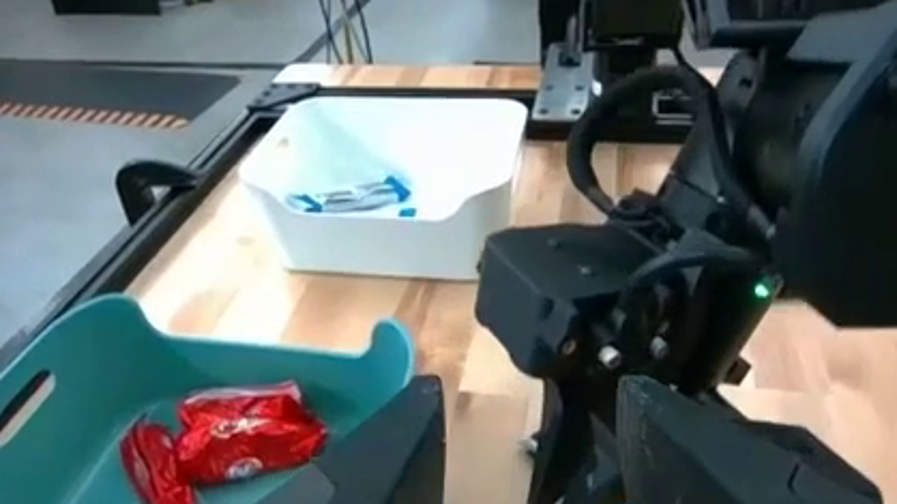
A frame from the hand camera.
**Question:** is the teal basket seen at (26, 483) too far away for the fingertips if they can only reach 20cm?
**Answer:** yep

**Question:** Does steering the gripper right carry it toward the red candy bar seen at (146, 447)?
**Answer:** nope

